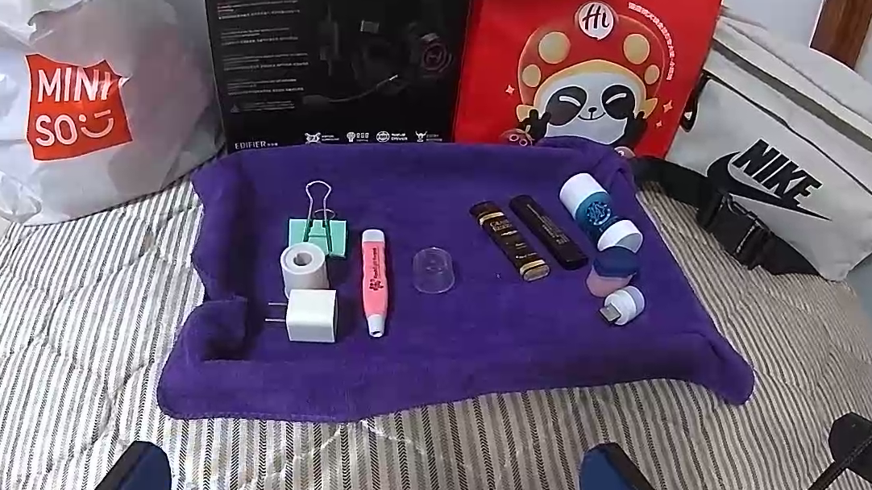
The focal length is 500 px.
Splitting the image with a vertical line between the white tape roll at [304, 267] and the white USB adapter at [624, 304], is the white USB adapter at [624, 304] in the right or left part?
Right
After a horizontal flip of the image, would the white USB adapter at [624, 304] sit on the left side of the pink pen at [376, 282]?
Yes
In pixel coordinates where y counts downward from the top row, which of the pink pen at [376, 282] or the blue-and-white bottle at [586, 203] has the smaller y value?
The blue-and-white bottle
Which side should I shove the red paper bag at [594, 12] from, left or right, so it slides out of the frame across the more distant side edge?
Right
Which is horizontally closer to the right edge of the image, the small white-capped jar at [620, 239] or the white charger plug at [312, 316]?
The small white-capped jar
